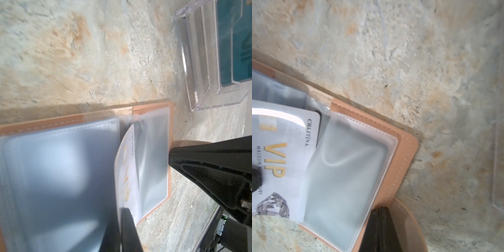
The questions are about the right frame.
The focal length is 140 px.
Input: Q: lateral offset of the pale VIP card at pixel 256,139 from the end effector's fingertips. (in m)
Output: 0.079 metres left
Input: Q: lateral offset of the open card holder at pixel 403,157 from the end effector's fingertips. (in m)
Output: 0.014 metres right
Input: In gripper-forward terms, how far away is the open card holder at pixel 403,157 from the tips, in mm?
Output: 12 millimetres
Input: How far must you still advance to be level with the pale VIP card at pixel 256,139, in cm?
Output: 1.6 centimetres
